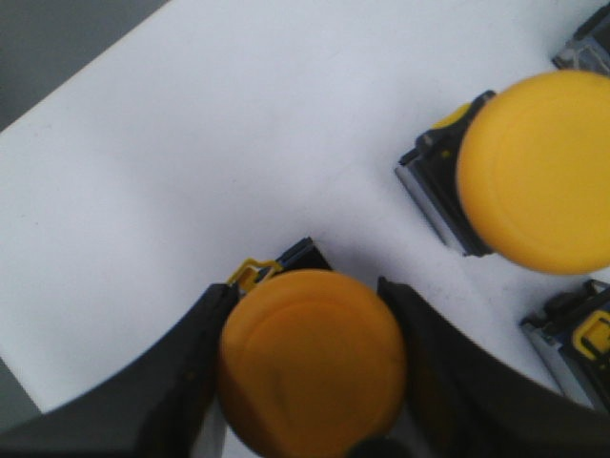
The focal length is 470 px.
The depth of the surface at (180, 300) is 16.6 cm.
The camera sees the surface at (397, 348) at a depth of 9.0 cm.
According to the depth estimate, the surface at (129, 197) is 16.7 cm from the camera.
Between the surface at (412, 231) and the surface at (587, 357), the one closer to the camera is the surface at (587, 357).
